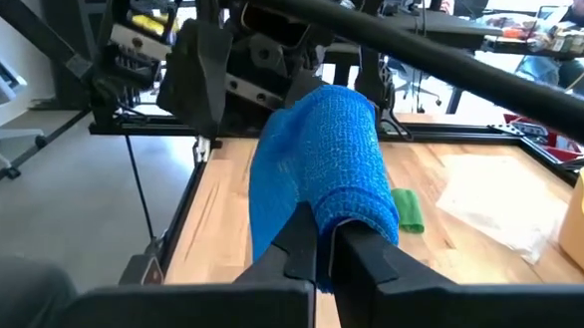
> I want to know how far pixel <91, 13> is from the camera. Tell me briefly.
Looks like 2164 mm.
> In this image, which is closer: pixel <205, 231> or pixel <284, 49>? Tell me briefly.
Pixel <284, 49>, it seems.
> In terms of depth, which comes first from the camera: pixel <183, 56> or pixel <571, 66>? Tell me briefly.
It's pixel <183, 56>.
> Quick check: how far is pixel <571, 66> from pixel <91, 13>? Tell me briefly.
3643 mm
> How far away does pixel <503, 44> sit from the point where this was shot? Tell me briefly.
Roughly 1978 mm.
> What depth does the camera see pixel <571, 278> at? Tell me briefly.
The depth is 425 mm.
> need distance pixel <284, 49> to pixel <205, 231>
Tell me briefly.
approx 339 mm
